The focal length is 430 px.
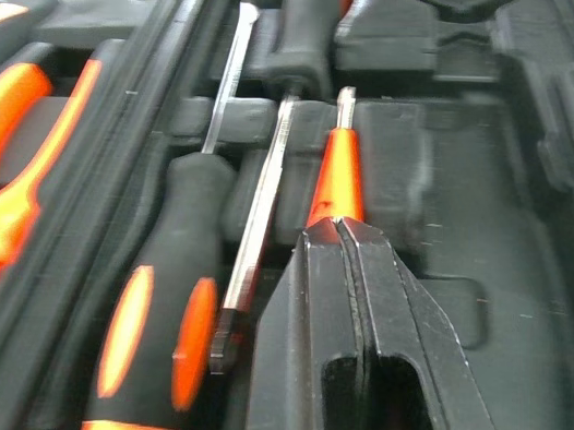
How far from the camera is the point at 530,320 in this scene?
10.5 cm

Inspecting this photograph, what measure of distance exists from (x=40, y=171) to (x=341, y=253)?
0.342 feet

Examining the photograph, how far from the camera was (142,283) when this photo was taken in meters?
0.11

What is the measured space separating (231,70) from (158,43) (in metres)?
0.03

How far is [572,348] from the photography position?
99 mm

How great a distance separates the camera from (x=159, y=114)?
0.14 meters

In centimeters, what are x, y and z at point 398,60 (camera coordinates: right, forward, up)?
(3.9, 14.9, 5.4)

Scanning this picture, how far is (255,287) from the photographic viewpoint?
0.378 ft

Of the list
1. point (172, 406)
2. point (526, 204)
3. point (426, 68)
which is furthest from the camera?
point (426, 68)

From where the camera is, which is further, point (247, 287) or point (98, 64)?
point (98, 64)

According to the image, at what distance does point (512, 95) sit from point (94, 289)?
13.7 cm

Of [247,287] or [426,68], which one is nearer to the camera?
[247,287]

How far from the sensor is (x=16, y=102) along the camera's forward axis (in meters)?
0.16

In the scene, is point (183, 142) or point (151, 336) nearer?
point (151, 336)

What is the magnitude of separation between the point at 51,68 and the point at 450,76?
0.503ft

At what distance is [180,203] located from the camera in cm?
12.0

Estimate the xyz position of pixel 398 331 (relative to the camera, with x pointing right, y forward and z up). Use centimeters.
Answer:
(1.6, 6.1, -1.6)

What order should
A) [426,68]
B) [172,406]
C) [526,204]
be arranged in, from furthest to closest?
[426,68] → [526,204] → [172,406]

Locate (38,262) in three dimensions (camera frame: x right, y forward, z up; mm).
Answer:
(-63, 112, -12)

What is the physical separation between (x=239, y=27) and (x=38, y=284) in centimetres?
12.2

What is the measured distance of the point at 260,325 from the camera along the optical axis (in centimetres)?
6.3

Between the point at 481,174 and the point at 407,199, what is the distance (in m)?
0.03

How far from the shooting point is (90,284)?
0.363ft
